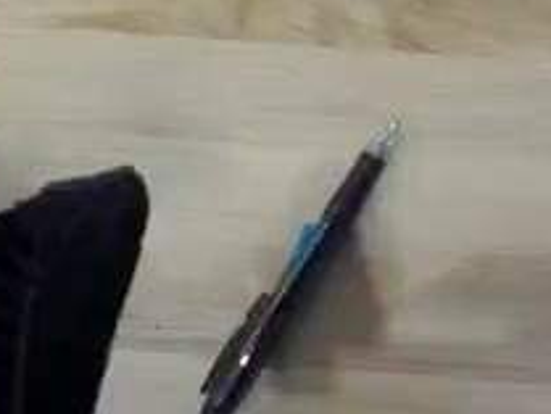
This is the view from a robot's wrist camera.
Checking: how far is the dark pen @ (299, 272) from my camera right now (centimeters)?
39.8 centimeters.
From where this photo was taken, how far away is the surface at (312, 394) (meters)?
0.400 meters.
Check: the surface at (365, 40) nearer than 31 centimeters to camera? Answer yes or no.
No.
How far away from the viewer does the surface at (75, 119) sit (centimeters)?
42.7 centimeters.
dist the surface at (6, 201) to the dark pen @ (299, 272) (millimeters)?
130 millimeters.
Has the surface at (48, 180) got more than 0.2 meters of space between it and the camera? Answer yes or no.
Yes.
